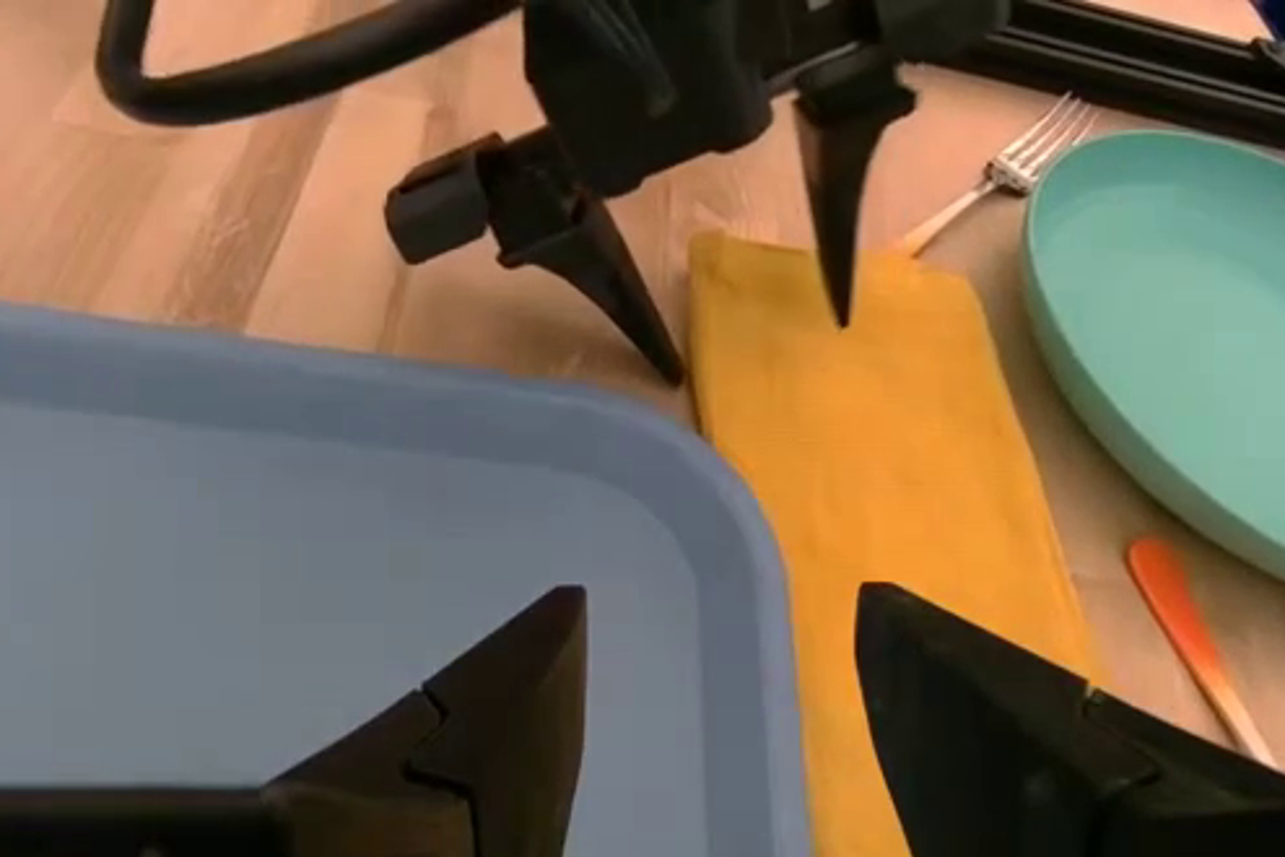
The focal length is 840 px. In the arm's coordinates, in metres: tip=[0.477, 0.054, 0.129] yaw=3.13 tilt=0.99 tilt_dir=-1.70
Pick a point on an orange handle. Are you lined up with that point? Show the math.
Orange handle: pixel (1156, 570)
Spot straight below the gripper: (586, 831)
Offset right in the picture ≈ 0.199 m
Offset up in the picture ≈ 0.095 m
Picture right, in the arm's axes = (cos(yaw), sin(yaw)) = (cos(3.13), sin(3.13)) = (-1.000, 0.012)
Picture up, in the arm's axes = (-sin(yaw), cos(yaw)) = (-0.012, -1.000)
Move = offset right · picture right + offset up · picture up = 0.199 · (-1.000, 0.012) + 0.095 · (-0.012, -1.000) = (-0.200, -0.093) m
New position = tip + move = (0.477, 0.054) + (-0.200, -0.093) = (0.277, -0.039) m
Length of the move = √((-0.200)² + (-0.093)²) = 0.221 m
Lined up (within 0.02 m)? 0.221 ≥ 0.02, so no
